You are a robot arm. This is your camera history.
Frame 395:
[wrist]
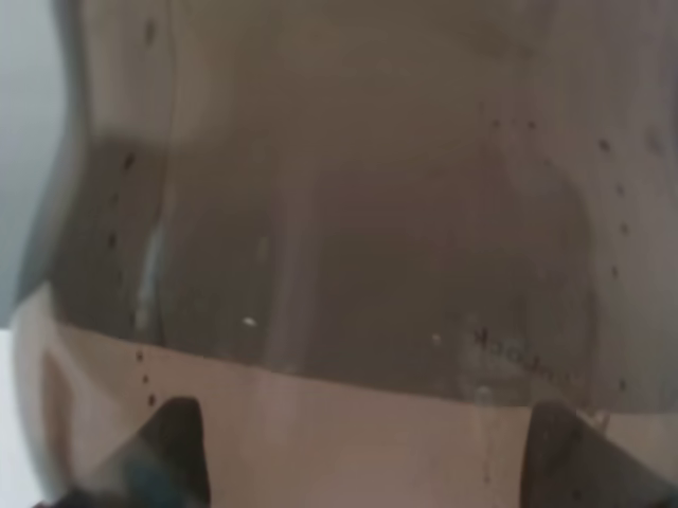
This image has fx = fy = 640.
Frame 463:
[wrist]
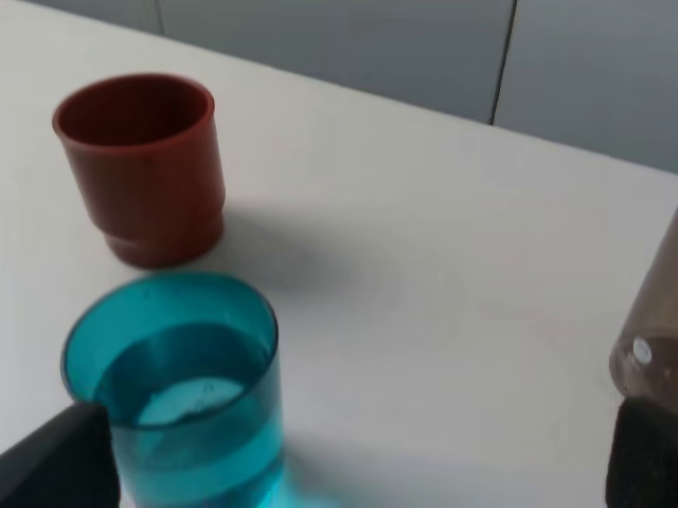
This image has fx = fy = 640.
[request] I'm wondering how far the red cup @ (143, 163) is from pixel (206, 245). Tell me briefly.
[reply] Somewhere around 72 millimetres.
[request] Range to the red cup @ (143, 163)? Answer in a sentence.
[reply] It's about 313 millimetres away.
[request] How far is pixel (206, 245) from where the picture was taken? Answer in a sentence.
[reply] The depth is 372 millimetres.
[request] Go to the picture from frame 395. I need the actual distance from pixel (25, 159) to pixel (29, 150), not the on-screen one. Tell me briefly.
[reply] Roughly 5 millimetres.
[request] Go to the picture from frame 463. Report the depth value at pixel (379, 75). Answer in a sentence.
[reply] Its depth is about 635 millimetres.
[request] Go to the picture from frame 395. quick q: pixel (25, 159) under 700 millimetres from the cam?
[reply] yes
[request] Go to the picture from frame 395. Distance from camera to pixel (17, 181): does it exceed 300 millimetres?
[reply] yes
